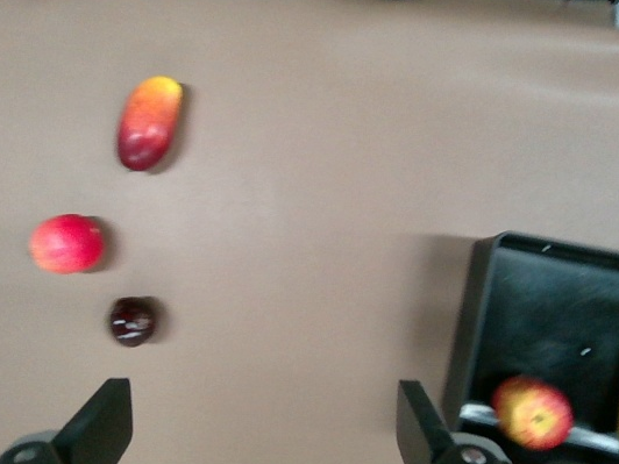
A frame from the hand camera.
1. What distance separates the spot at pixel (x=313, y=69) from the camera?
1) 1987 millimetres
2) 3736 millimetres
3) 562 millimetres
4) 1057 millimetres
3)
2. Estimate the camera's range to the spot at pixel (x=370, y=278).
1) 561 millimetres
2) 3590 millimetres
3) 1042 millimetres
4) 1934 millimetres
1)
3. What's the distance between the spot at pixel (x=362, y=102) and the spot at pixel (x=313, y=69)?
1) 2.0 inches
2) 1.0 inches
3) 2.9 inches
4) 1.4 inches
3)
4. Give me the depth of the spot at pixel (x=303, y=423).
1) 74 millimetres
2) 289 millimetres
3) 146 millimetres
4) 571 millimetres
4)
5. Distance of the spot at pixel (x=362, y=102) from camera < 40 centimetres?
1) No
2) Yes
1)
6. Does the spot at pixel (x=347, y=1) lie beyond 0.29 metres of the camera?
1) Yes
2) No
1)
